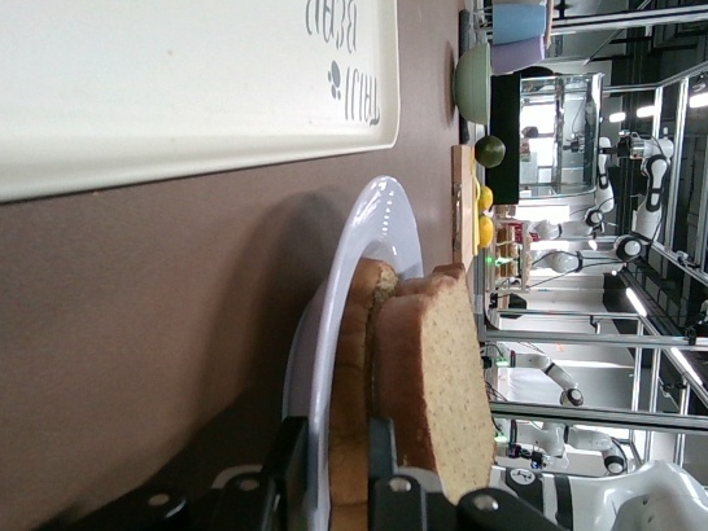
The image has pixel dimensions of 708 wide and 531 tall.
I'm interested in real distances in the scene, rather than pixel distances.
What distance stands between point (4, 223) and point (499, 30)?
1144mm

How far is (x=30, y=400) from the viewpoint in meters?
0.099

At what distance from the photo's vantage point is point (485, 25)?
3.551 feet

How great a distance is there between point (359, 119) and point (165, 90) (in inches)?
7.46

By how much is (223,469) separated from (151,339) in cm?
5.9

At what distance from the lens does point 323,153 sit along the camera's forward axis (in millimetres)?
231

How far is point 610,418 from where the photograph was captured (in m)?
1.413

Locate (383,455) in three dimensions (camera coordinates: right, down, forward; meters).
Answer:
(0.008, 0.051, 0.135)

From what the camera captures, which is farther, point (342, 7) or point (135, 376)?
point (342, 7)

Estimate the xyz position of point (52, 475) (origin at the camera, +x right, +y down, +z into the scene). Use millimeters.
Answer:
(-62, 43, 104)

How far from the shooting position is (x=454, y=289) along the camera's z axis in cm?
25.1

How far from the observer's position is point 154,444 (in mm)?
134

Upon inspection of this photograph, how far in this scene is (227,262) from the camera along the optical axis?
16.8 centimetres

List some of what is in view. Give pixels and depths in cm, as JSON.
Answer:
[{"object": "bread", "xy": [450, 385], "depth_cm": 20.8}]

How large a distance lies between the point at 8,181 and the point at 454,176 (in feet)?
2.623

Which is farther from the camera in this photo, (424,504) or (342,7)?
(342,7)

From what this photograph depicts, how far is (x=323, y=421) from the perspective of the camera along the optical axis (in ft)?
0.527

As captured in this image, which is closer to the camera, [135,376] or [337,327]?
[135,376]
